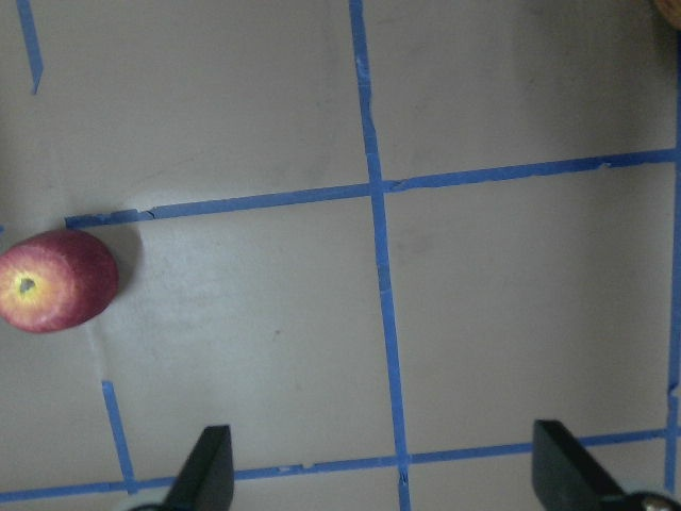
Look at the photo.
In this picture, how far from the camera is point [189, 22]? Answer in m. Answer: Roughly 0.359 m.
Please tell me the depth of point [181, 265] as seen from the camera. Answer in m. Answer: Roughly 0.399 m.
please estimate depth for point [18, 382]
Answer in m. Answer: Roughly 0.424 m.
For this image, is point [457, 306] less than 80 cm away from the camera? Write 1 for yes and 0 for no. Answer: 1
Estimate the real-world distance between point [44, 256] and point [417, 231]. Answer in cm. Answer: Roughly 27.0 cm.
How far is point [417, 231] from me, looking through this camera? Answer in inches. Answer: Roughly 15.4 in.
